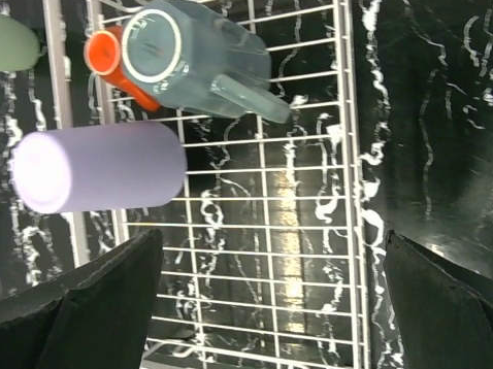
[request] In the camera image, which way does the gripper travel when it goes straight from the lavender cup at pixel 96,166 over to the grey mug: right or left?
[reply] right
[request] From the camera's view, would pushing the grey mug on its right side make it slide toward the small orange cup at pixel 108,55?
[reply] yes
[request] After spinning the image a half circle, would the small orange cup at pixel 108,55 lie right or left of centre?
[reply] right
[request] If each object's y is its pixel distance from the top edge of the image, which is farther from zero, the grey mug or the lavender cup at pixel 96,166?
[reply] the lavender cup
